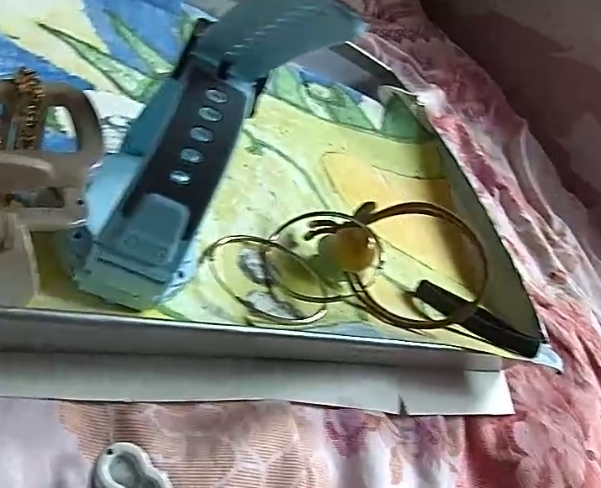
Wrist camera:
Estimate depth: the shallow grey box @ (39, 337). In cm, please. Round it. Leave out the unit.

10

Please tell me whether the yellow bead @ (345, 249) or point (502, 221) is farther from the camera.

point (502, 221)

Relative to the camera, is the blue watch @ (173, 170) farther off than point (27, 25)? True or false?

False

Depth order question: does point (386, 32) come after point (496, 212) going away from the camera? True or false?

True

Point (370, 195) farther than point (335, 359) by? In cm, please. Round it. Leave out the unit.

12

At what distance from the camera does point (373, 100) appear? In cm, please. Round it. Leave out the unit.

38

